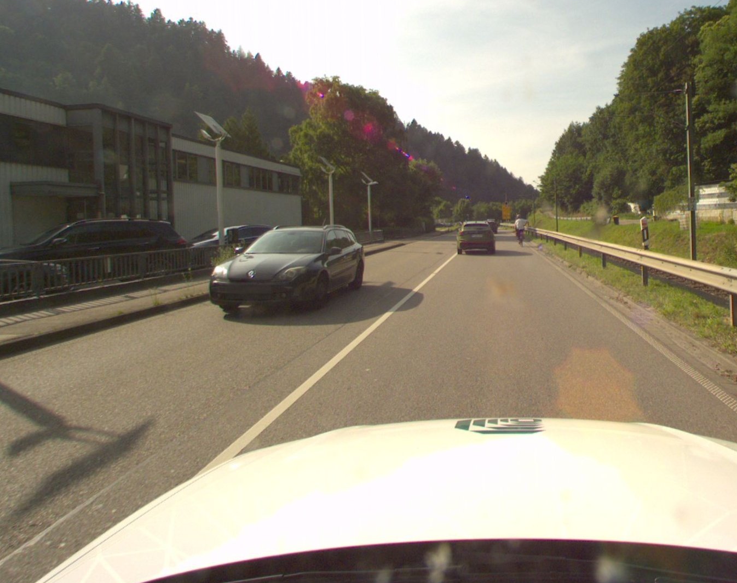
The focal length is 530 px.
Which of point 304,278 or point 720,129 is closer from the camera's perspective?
point 304,278

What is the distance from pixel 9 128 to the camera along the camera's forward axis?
20571 mm

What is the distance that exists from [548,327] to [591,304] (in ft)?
7.14

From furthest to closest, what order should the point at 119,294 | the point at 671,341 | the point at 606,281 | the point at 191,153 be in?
the point at 191,153 > the point at 119,294 > the point at 606,281 > the point at 671,341

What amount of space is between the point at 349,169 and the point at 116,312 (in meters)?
49.4

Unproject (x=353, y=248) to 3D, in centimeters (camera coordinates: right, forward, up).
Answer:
(-21, 1141, 90)

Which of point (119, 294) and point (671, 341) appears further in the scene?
point (119, 294)

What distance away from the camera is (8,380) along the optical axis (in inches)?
254

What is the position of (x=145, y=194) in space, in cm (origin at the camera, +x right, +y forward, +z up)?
(-919, 2538, 427)

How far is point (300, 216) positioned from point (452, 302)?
37.9 meters

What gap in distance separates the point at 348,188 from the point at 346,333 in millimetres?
42098

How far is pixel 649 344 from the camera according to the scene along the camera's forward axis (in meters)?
5.93

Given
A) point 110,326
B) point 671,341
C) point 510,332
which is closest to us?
point 671,341

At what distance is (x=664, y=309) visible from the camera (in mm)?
7218

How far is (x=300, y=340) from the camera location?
741 cm

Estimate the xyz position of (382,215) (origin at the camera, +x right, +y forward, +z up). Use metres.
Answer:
(1.86, 57.49, 8.02)

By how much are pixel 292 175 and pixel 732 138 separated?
56.1 m

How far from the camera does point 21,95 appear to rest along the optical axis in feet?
68.9

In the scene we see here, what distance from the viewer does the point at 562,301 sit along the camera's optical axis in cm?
949

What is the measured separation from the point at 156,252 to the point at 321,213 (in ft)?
137

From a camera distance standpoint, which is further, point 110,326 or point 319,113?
point 319,113

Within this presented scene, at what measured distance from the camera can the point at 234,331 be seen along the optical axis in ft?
26.8

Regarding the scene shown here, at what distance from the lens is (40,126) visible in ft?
71.9
